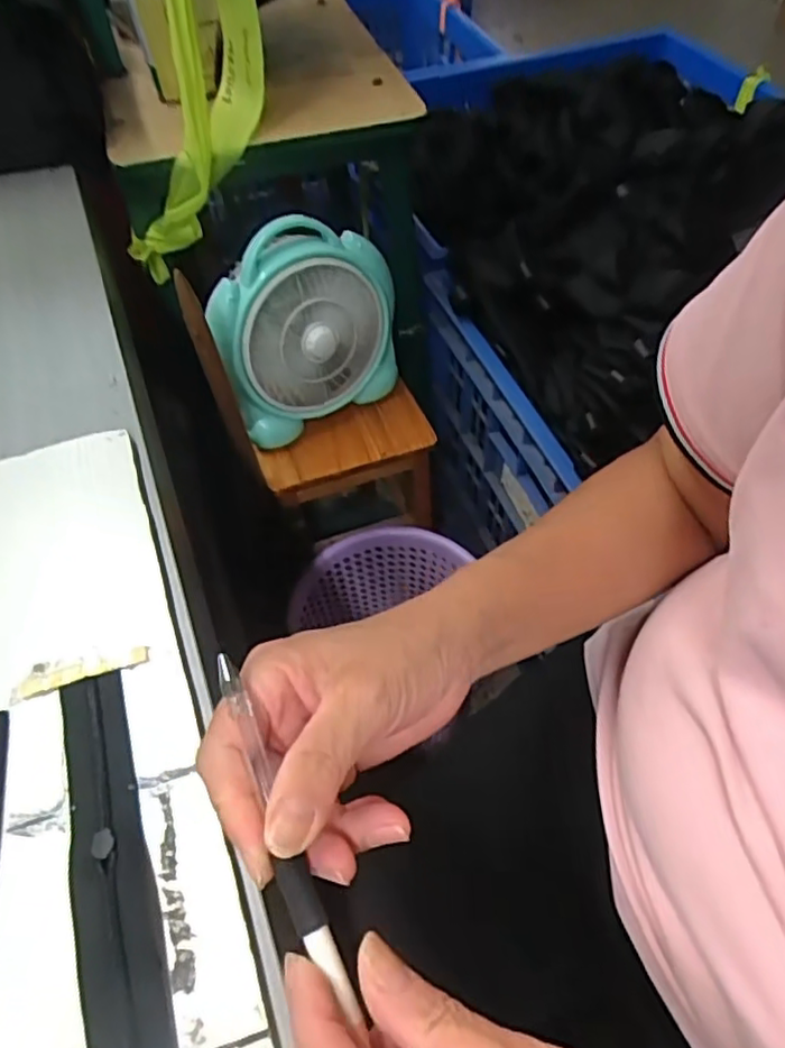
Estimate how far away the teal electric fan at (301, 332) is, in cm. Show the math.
Opposite edges: (287, 214), (286, 446)
Actual size parallel to the image plane ≈ 28.2 cm
Size in pixels = √((287 − 286)² + (446 − 214)²) = 232 px
Focal length ≈ 700 px
Distance from the camera = focal length × actual size / size in pixels = 700 × 28.2 / 232 = 85.1 cm
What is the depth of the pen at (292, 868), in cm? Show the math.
Opposite edges: (219, 654), (355, 1028)
Actual size parallel to the image plane ≈ 14.1 cm
Size in pixels = √((355 − 219)² + (1028 − 654)²) = 398 px
Distance from the camera = focal length × actual size / size in pixels = 700 × 14.1 / 398 = 24.8 cm
